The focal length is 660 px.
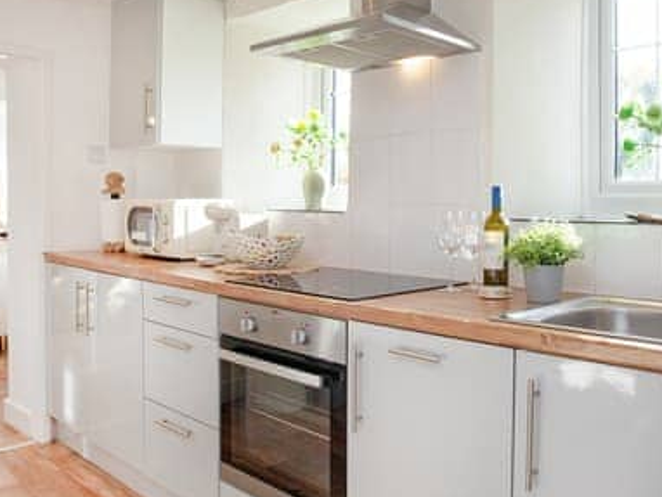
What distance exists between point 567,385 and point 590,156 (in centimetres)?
119

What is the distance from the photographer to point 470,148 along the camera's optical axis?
7.08 ft

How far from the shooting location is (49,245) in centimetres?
336

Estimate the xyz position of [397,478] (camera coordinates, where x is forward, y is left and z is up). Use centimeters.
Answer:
(169, -17, -57)

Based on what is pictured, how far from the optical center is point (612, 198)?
7.16 feet

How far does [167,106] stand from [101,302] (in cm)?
91

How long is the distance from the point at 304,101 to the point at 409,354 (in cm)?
211

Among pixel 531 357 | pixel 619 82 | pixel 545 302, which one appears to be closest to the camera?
pixel 531 357

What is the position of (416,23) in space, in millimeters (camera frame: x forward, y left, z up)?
(1917, -254, 670)

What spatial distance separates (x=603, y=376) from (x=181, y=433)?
1.59m

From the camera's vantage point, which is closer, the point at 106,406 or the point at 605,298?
the point at 605,298

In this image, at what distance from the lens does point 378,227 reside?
2.51 metres

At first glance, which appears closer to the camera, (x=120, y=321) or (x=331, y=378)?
(x=331, y=378)

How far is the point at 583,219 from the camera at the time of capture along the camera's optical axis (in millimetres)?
2073

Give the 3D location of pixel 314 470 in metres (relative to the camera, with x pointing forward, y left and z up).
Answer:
(1.94, 0.04, -0.62)

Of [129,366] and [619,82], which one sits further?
[129,366]

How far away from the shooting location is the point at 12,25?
10.4ft

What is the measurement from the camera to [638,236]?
1804mm

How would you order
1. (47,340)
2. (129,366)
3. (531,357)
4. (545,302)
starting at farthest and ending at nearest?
1. (47,340)
2. (129,366)
3. (545,302)
4. (531,357)

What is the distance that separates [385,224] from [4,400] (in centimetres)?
260

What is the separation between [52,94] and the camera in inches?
130

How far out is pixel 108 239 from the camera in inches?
133

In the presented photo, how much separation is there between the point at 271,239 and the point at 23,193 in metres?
1.51
